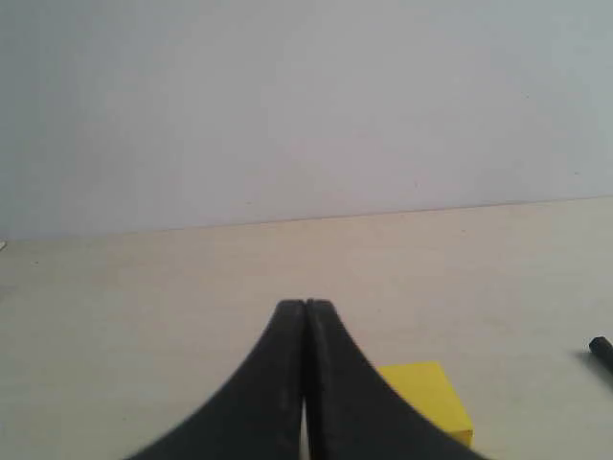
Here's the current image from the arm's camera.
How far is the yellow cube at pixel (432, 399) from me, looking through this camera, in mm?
309mm from the camera.
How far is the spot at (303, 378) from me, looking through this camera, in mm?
94mm from the camera.
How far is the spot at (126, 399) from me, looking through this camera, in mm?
399mm from the camera.
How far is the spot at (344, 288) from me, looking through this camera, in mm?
530mm from the camera.
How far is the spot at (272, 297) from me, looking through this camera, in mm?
523mm from the camera.
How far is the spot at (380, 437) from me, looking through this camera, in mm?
64mm from the camera.
